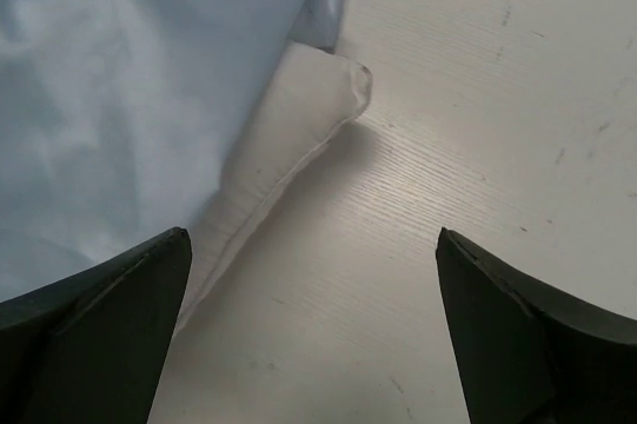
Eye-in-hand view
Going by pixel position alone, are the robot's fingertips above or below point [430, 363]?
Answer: above
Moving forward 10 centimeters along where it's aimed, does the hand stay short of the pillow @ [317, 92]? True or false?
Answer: true
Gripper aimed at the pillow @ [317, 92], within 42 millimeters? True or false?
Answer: false
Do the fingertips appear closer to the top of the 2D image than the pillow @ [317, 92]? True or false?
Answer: false
